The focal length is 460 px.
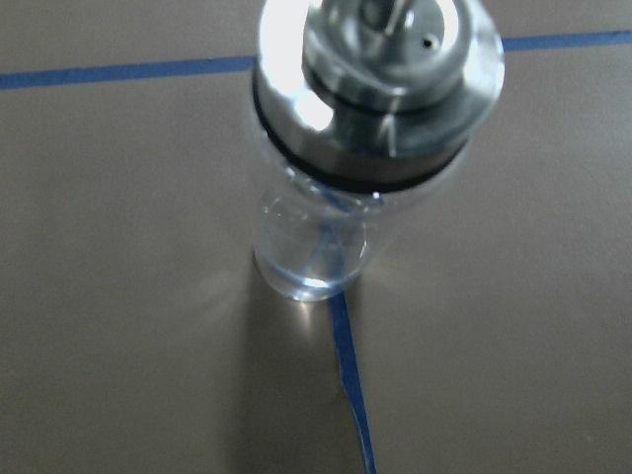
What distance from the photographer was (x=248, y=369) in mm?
236

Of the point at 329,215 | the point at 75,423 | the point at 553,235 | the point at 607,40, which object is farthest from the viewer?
the point at 607,40

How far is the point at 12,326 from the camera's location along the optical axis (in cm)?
22.5

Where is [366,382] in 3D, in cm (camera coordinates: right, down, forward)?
(2.6, 7.8, 24.2)

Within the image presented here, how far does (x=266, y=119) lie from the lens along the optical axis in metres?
0.110

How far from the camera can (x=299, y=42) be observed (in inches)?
3.90

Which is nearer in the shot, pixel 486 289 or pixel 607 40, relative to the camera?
pixel 486 289

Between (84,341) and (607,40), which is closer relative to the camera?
(84,341)

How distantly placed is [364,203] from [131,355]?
16.5cm

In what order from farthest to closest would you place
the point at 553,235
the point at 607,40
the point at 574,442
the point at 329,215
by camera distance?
the point at 607,40
the point at 553,235
the point at 574,442
the point at 329,215

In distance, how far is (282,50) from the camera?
0.099 meters

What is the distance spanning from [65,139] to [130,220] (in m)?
0.059

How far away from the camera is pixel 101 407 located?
223mm

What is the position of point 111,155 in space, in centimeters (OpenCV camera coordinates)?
(-11.4, -4.4, 25.2)

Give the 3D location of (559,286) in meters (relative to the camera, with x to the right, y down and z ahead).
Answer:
(0.143, 0.030, 0.270)

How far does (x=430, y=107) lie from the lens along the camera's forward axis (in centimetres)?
9.7

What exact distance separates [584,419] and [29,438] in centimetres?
28.8

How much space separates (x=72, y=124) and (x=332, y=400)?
8.13 inches

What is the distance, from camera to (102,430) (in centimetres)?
22.0

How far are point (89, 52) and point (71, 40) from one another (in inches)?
0.50

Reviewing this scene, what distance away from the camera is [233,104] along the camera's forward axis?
0.884 feet

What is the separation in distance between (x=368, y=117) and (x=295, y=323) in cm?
16.5

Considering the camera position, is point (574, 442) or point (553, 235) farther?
point (553, 235)
